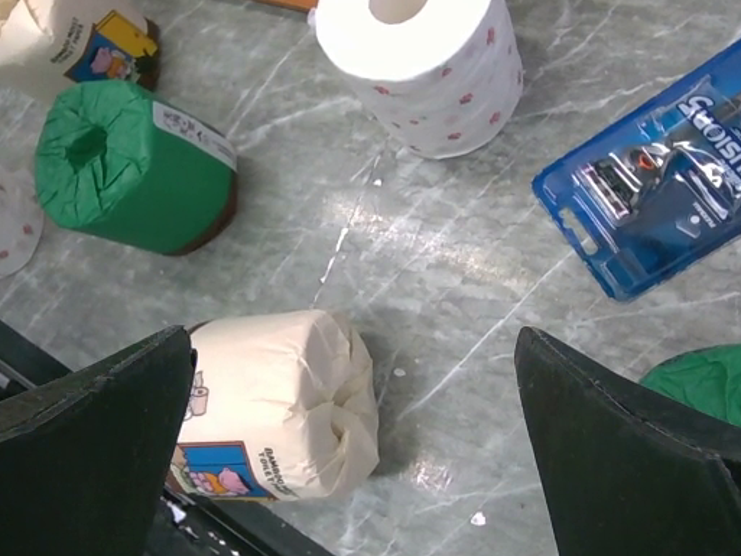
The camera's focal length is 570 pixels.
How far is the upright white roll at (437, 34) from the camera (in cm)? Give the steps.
True span ≈ 10.6 cm
Opposite edges: (332, 63), (509, 16)
Span in pixels = √((509 - 332)² + (63 - 16)²) = 183 px
Depth = focal length · true span / span in pixels = 570 · 10.6 / 183 = 33.0 cm
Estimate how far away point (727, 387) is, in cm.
22.7
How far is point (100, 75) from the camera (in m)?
0.489
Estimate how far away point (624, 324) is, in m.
0.350
